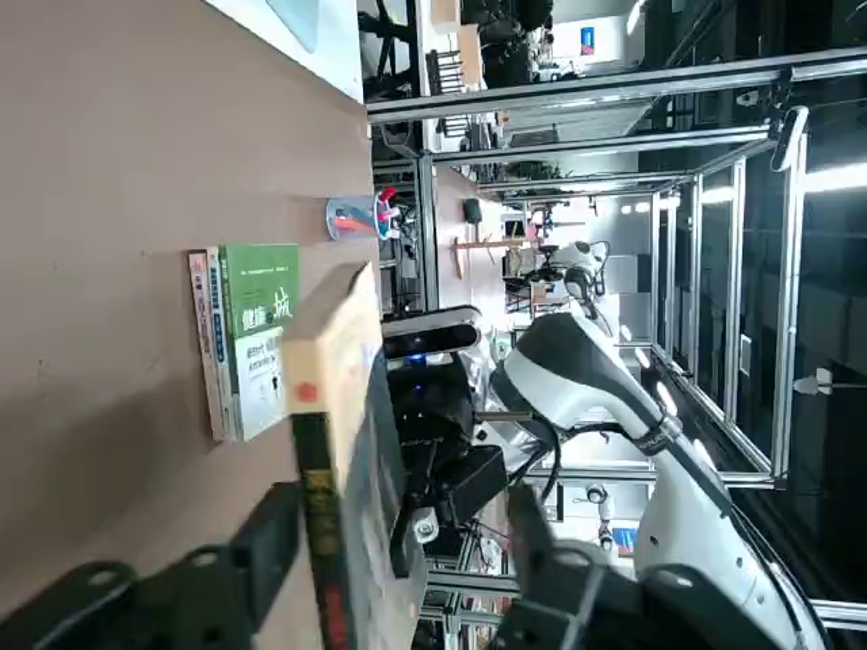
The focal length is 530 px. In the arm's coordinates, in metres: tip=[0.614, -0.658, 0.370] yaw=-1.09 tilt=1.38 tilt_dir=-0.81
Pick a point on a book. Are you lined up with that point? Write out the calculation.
Book: at (354, 448)
Going straight down, the gripper lands at: (371, 501)
Gap right in the image ≈ -0.019 m
Gap up in the image ≈ 0.016 m
Image right, in the arm's axes = (cos(yaw), sin(yaw)) = (cos(-1.09), sin(-1.09)) = (0.462, -0.887)
Image up, in the arm's axes = (-sin(yaw), cos(yaw)) = (0.887, 0.462)
Move = gap right × image right + gap up × image up = -0.019 × (0.462, -0.887) + 0.016 × (0.887, 0.462) = (0.005, 0.024) m
Goal = tip + move = (0.614, -0.658) + (0.005, 0.024) = (0.619, -0.634) m
Length of the move = √(0.005² + 0.024²) = 0.025 m
Lined up (within 0.02 m)? 0.025 ≥ 0.02, so no
